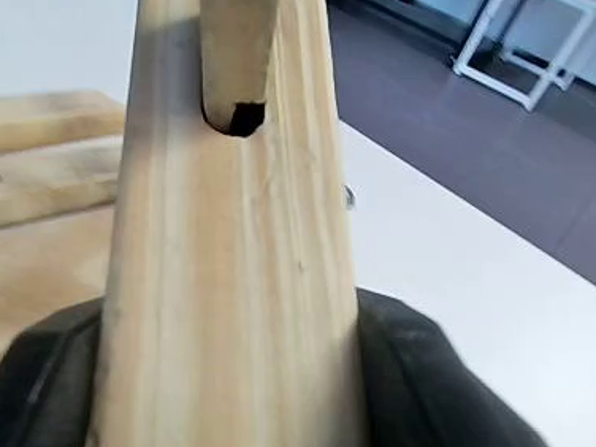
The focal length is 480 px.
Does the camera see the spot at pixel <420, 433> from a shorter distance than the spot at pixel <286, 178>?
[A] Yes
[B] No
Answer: A
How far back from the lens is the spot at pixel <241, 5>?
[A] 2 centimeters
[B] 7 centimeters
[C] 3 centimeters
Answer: B
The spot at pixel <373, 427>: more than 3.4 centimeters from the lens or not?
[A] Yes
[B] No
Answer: A
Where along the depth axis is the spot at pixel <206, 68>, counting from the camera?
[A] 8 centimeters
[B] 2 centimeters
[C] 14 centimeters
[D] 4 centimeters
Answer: A
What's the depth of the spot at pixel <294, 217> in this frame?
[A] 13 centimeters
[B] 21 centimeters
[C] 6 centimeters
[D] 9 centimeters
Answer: D
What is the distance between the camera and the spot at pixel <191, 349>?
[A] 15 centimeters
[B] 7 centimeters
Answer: B
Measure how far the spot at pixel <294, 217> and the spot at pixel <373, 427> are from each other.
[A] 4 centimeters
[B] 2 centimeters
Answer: A
